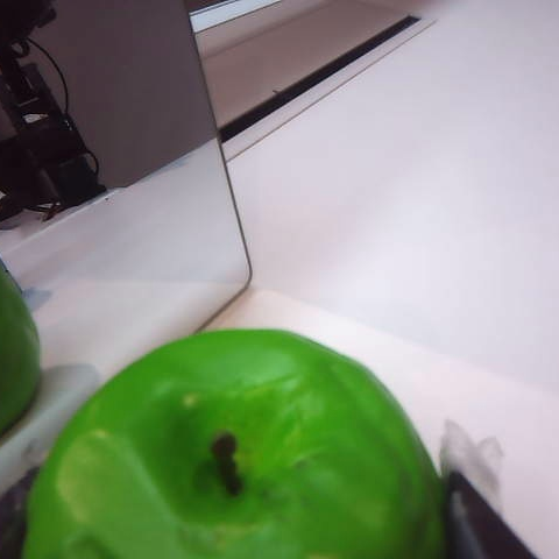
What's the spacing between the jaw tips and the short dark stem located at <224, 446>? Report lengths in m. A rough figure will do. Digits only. 0.01
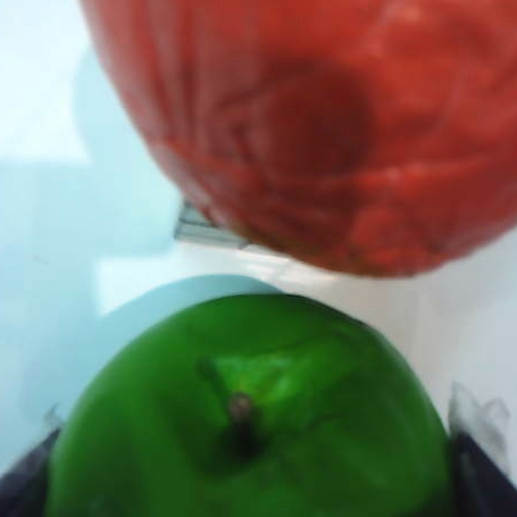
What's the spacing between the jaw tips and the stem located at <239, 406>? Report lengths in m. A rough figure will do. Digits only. 0.01
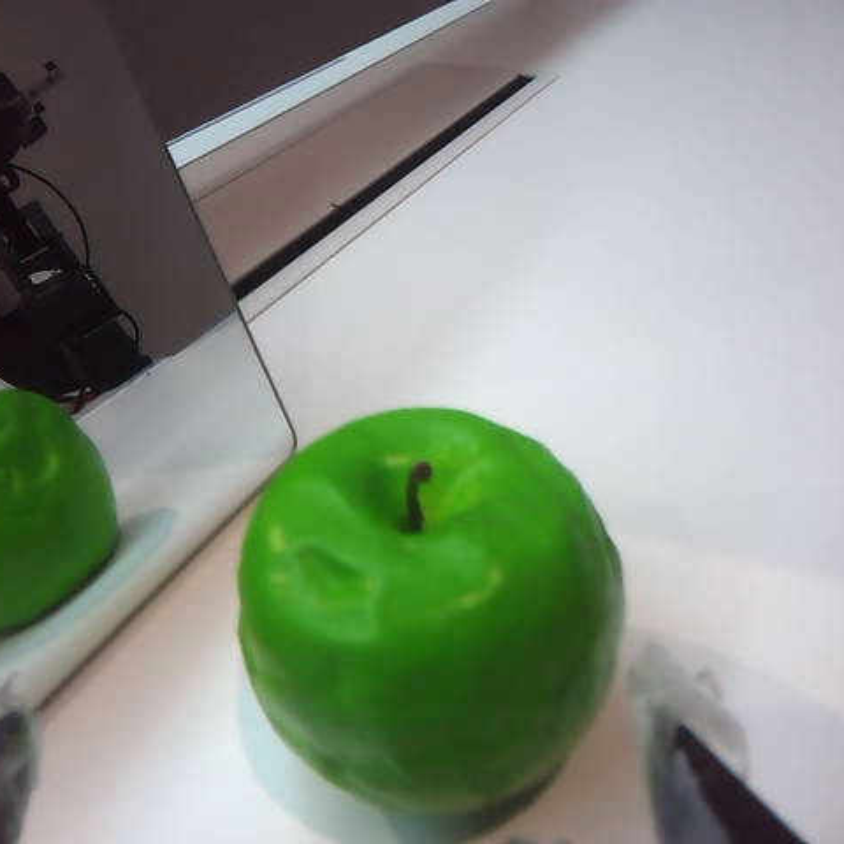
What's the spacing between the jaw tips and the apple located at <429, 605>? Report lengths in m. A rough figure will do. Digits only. 0.04
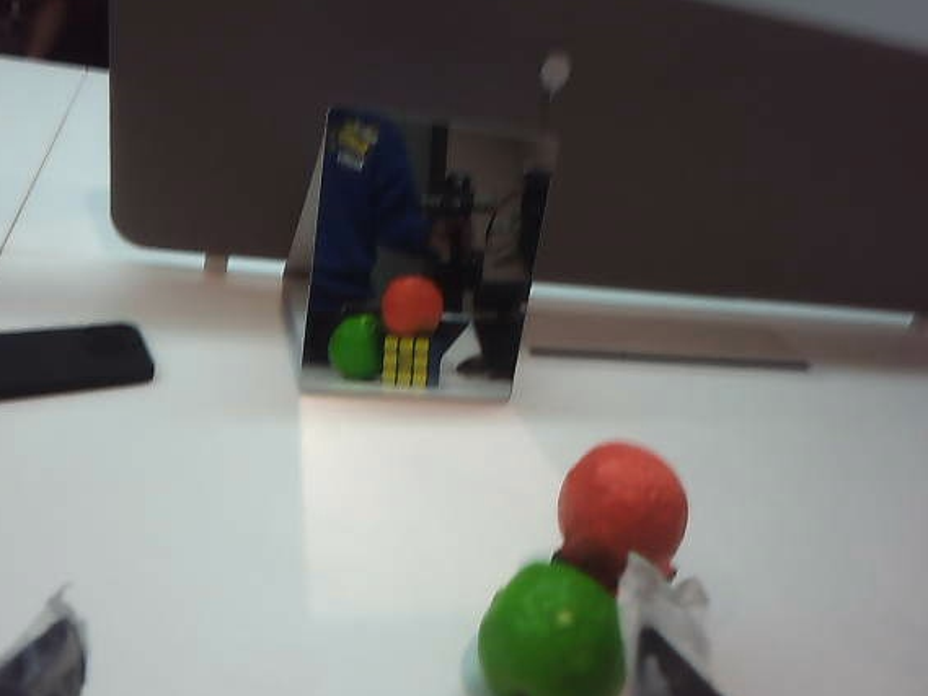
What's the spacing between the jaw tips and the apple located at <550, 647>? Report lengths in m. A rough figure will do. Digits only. 0.31
